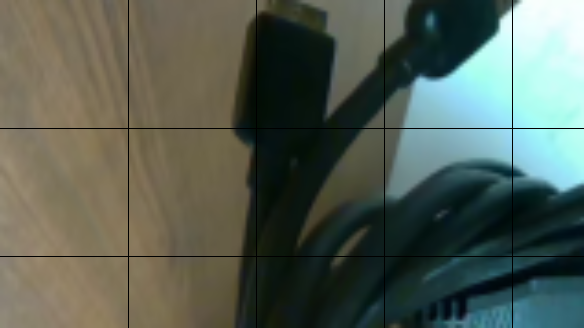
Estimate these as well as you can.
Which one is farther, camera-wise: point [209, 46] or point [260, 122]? Point [209, 46]
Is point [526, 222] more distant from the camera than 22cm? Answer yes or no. No
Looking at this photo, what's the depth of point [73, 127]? 34.7cm
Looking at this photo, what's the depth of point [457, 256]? 11.0cm
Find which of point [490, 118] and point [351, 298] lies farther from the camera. Point [490, 118]
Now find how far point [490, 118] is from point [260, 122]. 71.7cm
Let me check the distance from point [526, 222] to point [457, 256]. 1.6cm
